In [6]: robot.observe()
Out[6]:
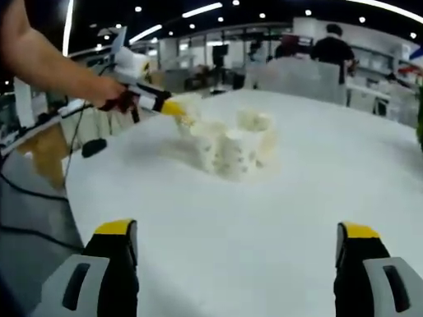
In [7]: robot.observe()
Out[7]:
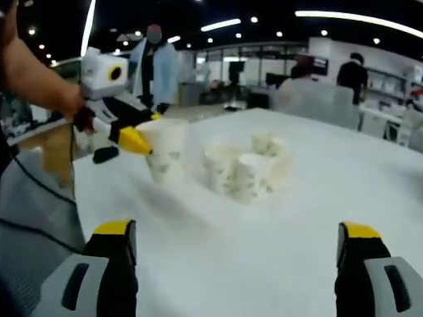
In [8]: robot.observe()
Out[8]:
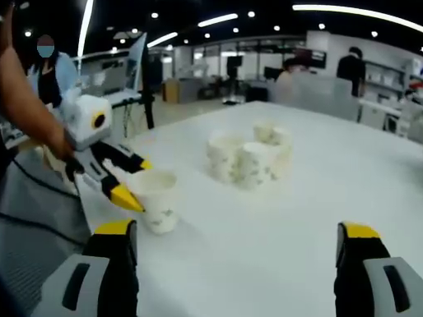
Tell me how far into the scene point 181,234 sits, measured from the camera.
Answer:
Looks like 0.25 m.
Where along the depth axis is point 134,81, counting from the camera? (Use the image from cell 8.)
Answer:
Point 134,81 sits about 0.58 m away.
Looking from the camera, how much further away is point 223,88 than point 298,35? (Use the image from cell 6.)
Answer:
That's about 2.83 m.
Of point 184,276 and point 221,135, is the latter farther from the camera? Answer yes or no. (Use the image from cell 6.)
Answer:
yes
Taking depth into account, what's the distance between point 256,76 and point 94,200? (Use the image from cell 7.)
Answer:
It comes to 5.66 m.
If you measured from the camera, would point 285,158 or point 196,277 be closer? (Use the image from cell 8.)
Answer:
Pretty sure it's point 196,277.
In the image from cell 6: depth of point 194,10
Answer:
I'd say 3.32 m.
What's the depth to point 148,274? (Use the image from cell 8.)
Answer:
0.18 m.
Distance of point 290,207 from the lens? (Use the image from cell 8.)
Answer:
Maybe 0.28 m.
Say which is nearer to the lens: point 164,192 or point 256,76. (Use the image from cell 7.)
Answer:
Point 164,192 is closer to the camera.
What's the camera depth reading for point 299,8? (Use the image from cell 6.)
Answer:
Its depth is about 2.91 m.
